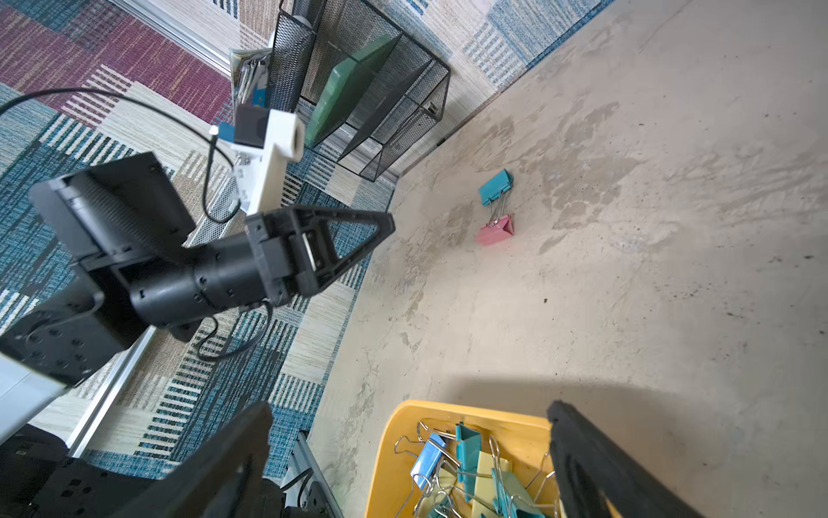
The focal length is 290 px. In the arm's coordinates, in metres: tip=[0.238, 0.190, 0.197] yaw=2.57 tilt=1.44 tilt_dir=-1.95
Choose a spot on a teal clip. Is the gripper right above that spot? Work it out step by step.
Teal clip: at (470, 437)
Spot straight below the gripper: (677, 514)
Error right in the picture ~ -0.118 m
Error up in the picture ~ 0.063 m
Picture right, in the arm's axes = (cos(yaw), sin(yaw)) = (cos(2.57), sin(2.57)) = (-0.841, 0.541)
Picture up, in the arm's axes = (-sin(yaw), cos(yaw)) = (-0.541, -0.841)
Move = error right * picture right + error up * picture up = -0.118 * (-0.841, 0.541) + 0.063 * (-0.541, -0.841) = (0.065, -0.117) m
Goal = tip + move = (0.238, 0.190) + (0.065, -0.117) = (0.303, 0.073) m
Distance to move = sqrt(0.065**2 + (-0.117)**2) = 0.134 m
Lined up (within 0.02 m)? 0.134 >= 0.02, so no
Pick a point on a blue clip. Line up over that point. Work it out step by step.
Blue clip: at (498, 184)
Spot straight below the gripper: (677, 514)
Error right in the picture ~ -0.004 m
Error up in the picture ~ 0.347 m
Picture right, in the arm's axes = (cos(yaw), sin(yaw)) = (cos(2.57), sin(2.57)) = (-0.841, 0.541)
Picture up, in the arm's axes = (-sin(yaw), cos(yaw)) = (-0.541, -0.841)
Move = error right * picture right + error up * picture up = -0.004 * (-0.841, 0.541) + 0.347 * (-0.541, -0.841) = (-0.184, -0.294) m
Goal = tip + move = (0.238, 0.190) + (-0.184, -0.294) = (0.054, -0.104) m
Distance to move = sqrt((-0.184)**2 + (-0.294)**2) = 0.347 m
Lined up to begin with (within 0.02 m)? 0.347 >= 0.02, so no
